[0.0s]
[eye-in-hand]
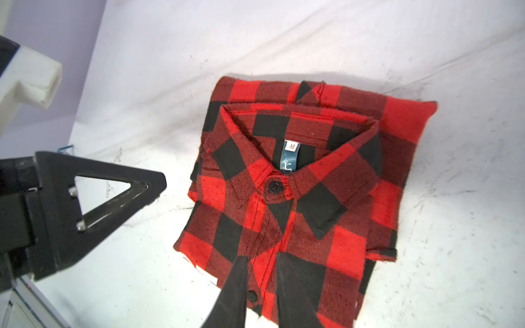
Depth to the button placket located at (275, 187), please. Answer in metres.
0.180 meters.
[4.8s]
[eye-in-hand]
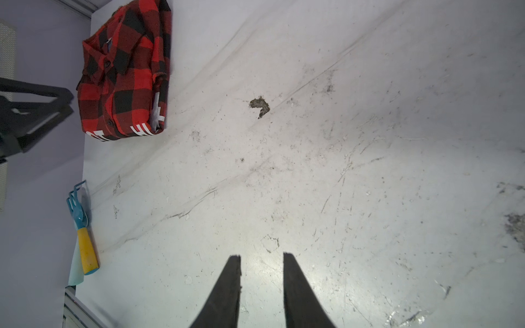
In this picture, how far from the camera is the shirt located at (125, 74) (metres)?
0.328 meters.
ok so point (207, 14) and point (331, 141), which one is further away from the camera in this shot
Point (207, 14).
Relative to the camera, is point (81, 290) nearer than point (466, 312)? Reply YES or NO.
NO.
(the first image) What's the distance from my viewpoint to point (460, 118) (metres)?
0.173 meters.
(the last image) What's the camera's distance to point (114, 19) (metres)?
0.333 meters.
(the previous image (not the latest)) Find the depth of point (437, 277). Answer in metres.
0.165 meters.
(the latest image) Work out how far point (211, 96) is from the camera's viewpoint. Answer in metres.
0.289 meters.
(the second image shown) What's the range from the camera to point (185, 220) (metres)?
0.307 meters.
